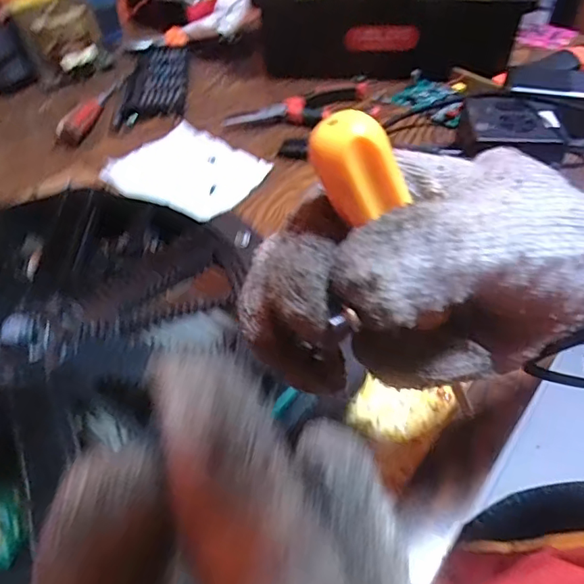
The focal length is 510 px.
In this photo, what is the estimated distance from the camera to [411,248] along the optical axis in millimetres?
134

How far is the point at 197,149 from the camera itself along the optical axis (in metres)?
0.489

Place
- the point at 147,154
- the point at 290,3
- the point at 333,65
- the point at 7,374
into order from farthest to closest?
1. the point at 333,65
2. the point at 290,3
3. the point at 147,154
4. the point at 7,374

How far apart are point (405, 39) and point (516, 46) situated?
0.591 feet

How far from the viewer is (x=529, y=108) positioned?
0.439 metres

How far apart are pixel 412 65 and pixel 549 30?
0.654 ft

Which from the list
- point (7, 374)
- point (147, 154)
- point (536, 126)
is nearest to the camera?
point (7, 374)

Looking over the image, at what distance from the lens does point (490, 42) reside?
1.788ft

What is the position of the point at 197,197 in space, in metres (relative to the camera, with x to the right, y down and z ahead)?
(-0.084, -0.084, 0.453)

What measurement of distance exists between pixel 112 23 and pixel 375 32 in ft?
1.128

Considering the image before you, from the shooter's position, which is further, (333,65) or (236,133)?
(333,65)

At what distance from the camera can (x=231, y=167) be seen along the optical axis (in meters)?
0.473

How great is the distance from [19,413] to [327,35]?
0.543 meters

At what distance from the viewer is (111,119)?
52.5cm

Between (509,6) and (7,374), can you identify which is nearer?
(7,374)

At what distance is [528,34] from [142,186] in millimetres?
522

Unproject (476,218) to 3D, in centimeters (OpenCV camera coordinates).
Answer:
(5.2, -2.1, 14.4)

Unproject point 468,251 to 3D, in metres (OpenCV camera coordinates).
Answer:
(0.047, -0.011, 0.137)

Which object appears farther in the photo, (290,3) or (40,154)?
(290,3)

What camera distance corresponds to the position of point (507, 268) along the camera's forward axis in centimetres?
14.4

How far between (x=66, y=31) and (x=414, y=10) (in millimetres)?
368

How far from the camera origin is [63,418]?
9.07 inches

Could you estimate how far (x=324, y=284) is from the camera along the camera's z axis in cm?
13.3
